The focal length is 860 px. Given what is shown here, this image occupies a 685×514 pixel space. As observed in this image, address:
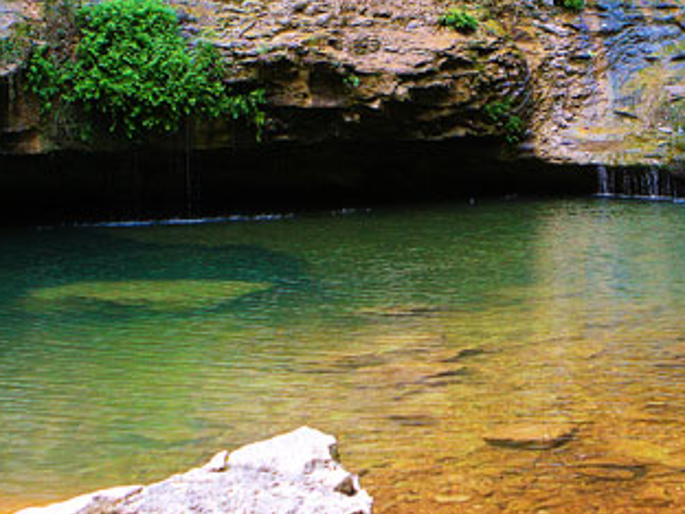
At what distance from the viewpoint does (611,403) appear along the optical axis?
13.0 feet

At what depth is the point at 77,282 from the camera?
25.0 ft

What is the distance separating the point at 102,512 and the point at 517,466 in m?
1.48

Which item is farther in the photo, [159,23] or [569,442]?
[159,23]

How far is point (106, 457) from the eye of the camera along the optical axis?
12.0 feet

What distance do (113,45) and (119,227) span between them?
7.71 feet

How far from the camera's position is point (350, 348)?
5.21m

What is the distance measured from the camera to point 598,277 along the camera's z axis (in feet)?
23.1

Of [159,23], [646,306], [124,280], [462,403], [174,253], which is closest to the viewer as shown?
[462,403]

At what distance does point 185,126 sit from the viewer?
1089cm

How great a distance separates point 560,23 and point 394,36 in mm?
3562

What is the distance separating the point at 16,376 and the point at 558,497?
125 inches

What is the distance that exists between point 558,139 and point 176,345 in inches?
352

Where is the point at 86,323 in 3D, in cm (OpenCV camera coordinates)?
(-173, 45, 605)

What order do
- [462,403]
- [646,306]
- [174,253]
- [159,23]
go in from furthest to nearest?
1. [159,23]
2. [174,253]
3. [646,306]
4. [462,403]

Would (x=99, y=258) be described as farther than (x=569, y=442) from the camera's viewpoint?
Yes

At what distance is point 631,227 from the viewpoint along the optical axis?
9.75m

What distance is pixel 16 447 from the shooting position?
12.6 ft

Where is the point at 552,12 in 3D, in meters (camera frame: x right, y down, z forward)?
(3.48, -4.06, 13.79)

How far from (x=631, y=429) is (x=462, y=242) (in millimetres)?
5675

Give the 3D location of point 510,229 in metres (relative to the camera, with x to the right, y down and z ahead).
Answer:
(1.99, -0.33, 10.06)

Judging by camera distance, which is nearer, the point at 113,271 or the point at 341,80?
the point at 113,271

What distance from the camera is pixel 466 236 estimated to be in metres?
9.65
